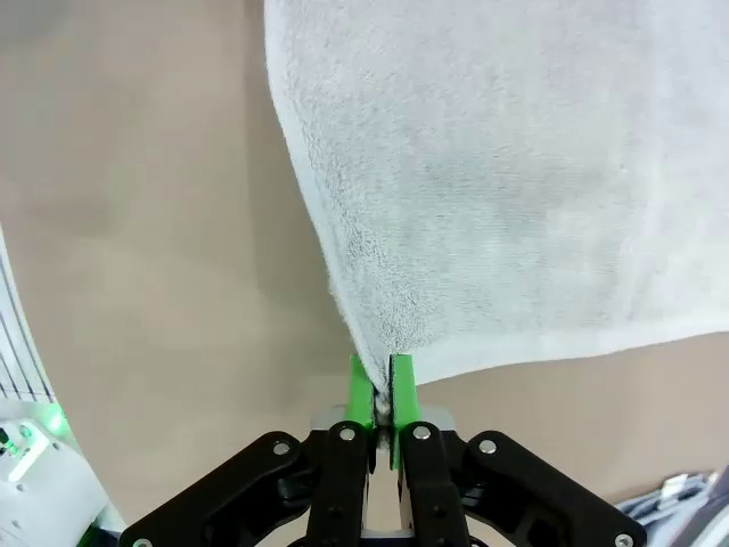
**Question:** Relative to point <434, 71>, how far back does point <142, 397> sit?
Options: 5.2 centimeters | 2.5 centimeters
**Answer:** 5.2 centimeters

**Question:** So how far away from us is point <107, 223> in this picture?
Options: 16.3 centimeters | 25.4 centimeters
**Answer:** 16.3 centimeters

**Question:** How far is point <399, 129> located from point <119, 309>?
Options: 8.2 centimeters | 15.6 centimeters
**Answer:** 15.6 centimeters

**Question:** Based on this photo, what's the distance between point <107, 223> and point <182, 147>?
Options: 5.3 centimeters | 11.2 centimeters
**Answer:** 5.3 centimeters

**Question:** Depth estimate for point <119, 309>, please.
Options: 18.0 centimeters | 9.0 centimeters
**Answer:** 18.0 centimeters

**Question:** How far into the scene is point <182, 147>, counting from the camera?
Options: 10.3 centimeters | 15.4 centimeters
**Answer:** 15.4 centimeters

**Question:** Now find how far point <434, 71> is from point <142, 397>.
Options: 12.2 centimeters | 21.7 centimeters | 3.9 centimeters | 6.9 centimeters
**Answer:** 21.7 centimeters

